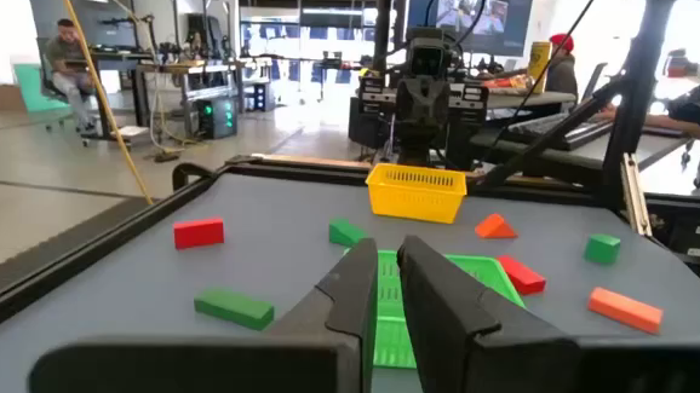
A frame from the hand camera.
1. How far are the surface at (311,227) and the surface at (121,293) from each other? Tell me briefly.
Approximately 10in.
2. what depth is the surface at (307,195) at
Tell me briefly.
It's about 27in away.
3. Of the two, the surface at (217,356) and the surface at (373,221), which one is farther back? Tell me briefly.
That's the surface at (373,221).
4. In three-dimensional space, how far apart are the surface at (217,356) and the surface at (543,174)? Tell me briefly.
35in or so.
5. What's the range from the camera to the surface at (311,227)? Tell me briefly.
Somewhere near 22in.
6. Can you tell how much farther the camera is from the surface at (600,270) than from the surface at (121,293)? Tell me briefly.
It's 4in deeper.
